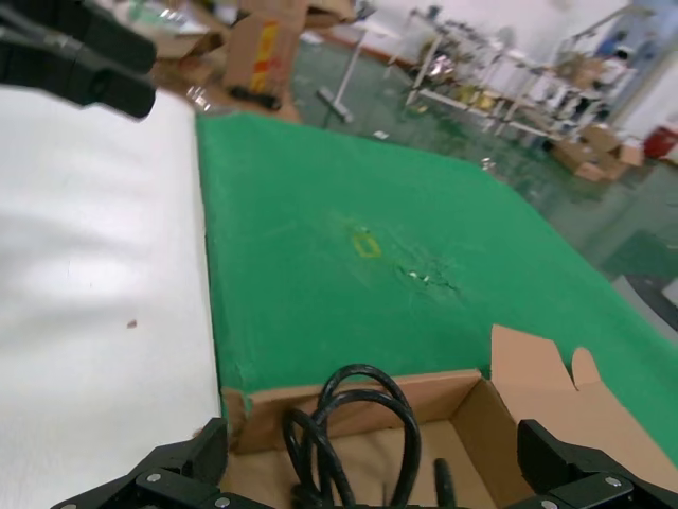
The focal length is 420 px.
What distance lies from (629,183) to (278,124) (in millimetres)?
5562

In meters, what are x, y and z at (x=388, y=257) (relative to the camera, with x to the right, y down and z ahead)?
(0.054, 0.000, 0.476)

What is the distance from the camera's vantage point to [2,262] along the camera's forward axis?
11.74 inches

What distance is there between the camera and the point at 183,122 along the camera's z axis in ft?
1.814

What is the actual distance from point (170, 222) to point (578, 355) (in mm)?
441

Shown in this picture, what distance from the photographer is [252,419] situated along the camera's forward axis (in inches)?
9.06

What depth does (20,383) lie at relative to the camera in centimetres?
24.2

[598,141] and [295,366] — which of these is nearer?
[295,366]

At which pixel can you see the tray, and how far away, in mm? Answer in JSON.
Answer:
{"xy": [471, 424], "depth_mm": 312}

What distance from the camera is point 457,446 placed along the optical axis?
1.024ft

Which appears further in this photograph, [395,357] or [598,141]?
[598,141]

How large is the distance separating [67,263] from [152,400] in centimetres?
13.7

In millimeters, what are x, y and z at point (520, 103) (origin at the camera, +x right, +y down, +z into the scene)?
(2147, -1837, 4933)

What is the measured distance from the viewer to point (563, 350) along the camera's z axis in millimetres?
464

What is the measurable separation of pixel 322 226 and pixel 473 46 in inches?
181.38

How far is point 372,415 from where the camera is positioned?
0.280 metres

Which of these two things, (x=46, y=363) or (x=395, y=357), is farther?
(x=395, y=357)

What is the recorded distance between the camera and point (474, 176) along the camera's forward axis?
2.588ft
